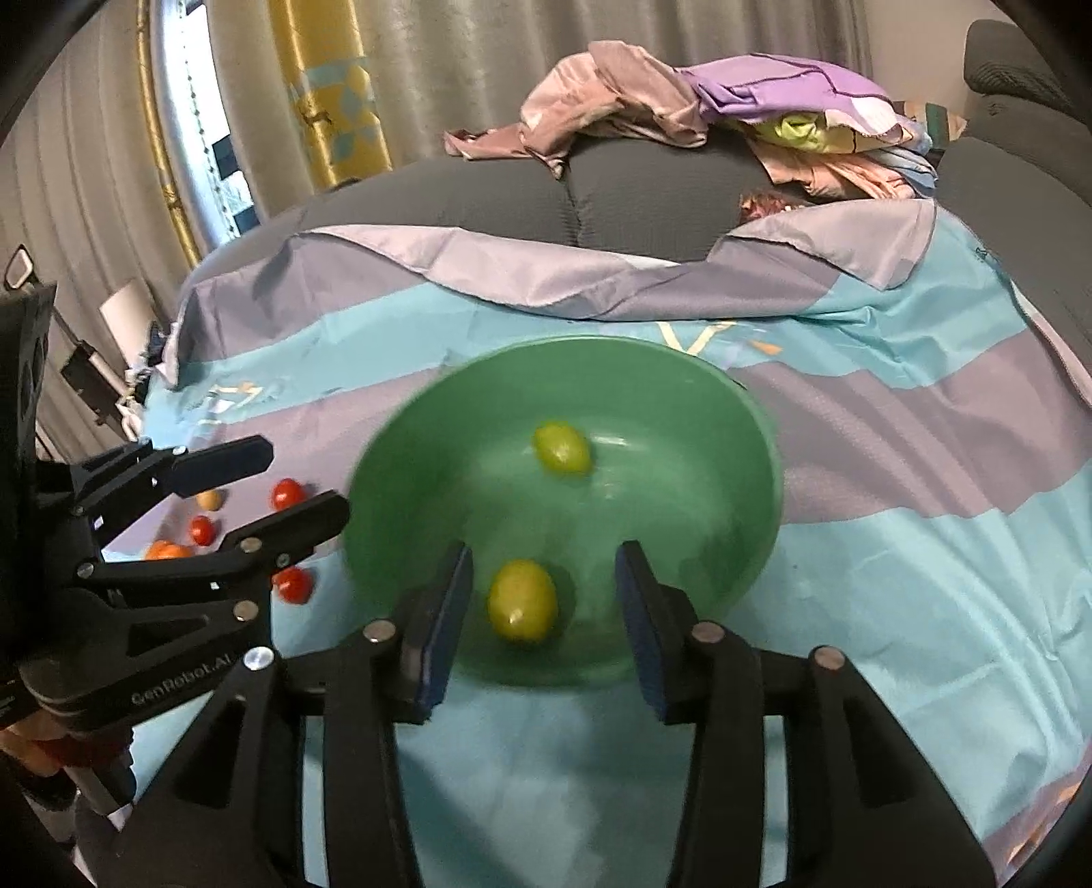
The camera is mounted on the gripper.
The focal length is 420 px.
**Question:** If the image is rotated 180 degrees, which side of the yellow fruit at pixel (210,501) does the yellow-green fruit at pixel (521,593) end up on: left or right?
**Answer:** Left.

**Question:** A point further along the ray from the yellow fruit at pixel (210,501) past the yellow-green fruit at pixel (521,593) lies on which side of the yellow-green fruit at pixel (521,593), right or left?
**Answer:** Right.

